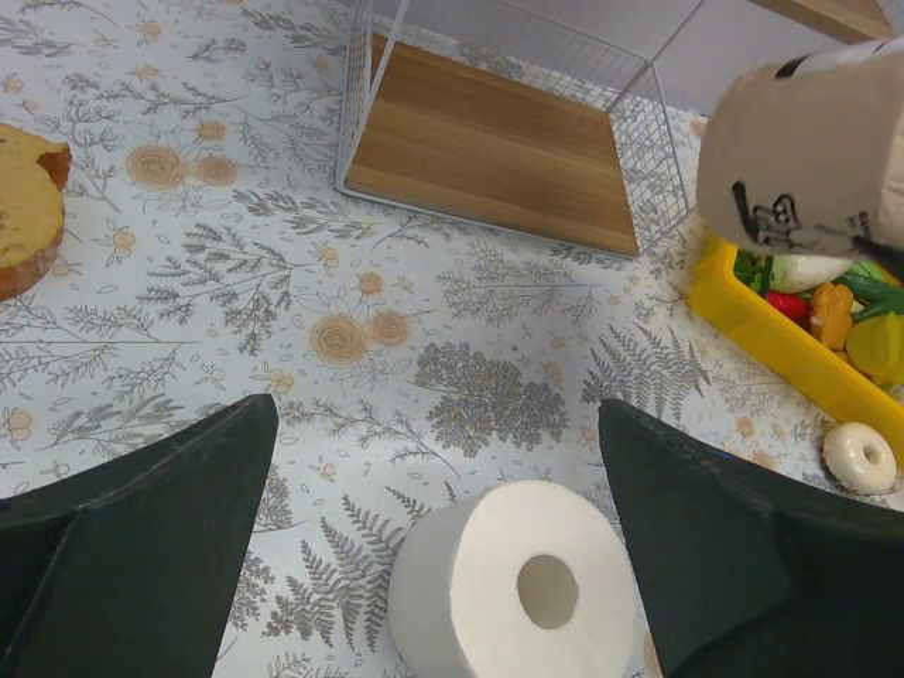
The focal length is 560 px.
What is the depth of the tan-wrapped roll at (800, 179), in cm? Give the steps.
Actual size ≈ 9.9 cm
Edge pixels: (800, 60), (800, 252)
Size in the image = 252 − 60 = 192 px
Depth = focal length × actual size ÷ size in the image = 560 × 9.9 ÷ 192 = 28.9 cm
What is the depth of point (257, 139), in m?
0.440
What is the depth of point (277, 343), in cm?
37.8
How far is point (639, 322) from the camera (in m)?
0.519
